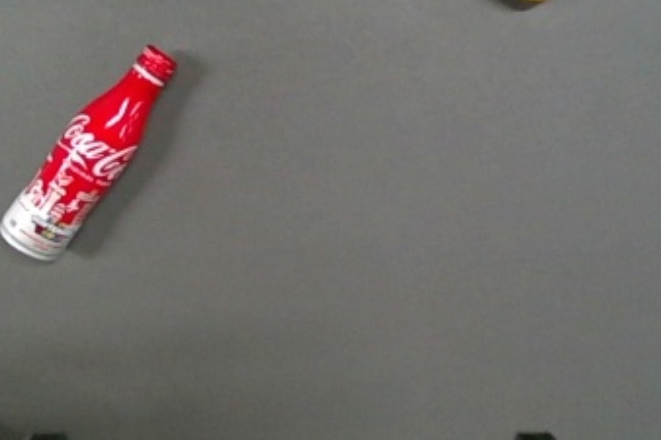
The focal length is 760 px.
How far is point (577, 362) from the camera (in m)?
0.633
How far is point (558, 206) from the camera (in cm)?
61.8
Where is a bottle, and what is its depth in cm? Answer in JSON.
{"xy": [98, 143], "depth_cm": 55.2}
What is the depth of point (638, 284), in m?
0.626
